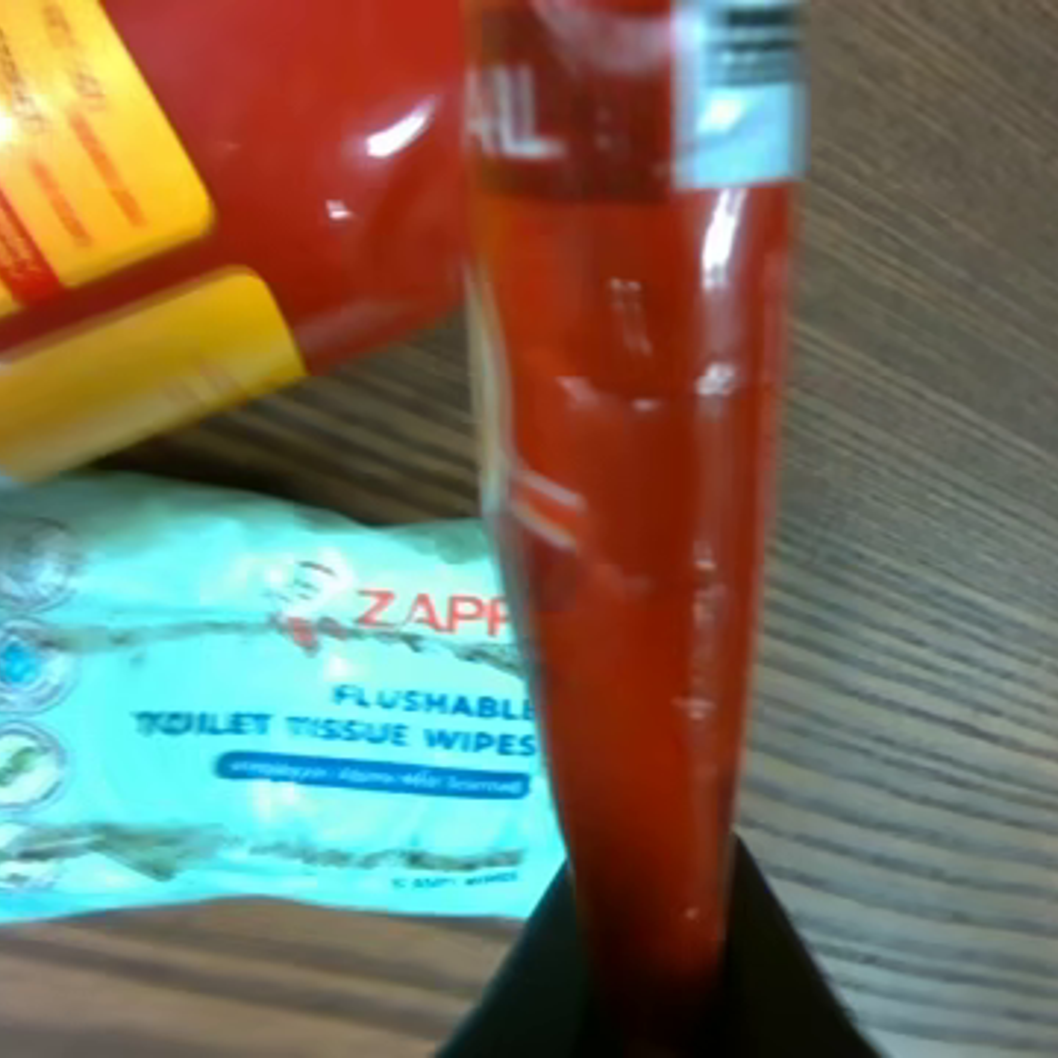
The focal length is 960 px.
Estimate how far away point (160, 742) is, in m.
0.143
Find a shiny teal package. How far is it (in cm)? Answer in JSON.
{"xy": [204, 689], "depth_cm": 14.4}
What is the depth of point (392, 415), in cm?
17.3
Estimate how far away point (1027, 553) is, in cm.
21.8
